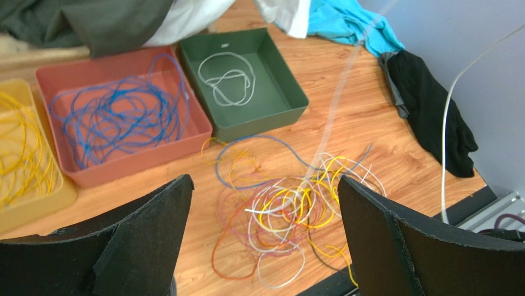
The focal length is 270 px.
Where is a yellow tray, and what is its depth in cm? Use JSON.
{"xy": [30, 206], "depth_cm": 31.3}
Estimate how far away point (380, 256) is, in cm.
9.5
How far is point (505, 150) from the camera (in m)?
0.608
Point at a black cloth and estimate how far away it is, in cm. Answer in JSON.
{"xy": [423, 93], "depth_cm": 60.8}
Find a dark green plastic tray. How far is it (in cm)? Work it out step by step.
Location: (288, 103)
Endpoints: (223, 33), (266, 130)
Span in pixels = √((266 - 223)² + (130 - 33)²) = 106 px
Actual span ≈ 20.8 cm
Depth = focal length × actual span / span in pixels = 270 × 20.8 / 106 = 53.0 cm
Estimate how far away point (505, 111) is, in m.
0.590
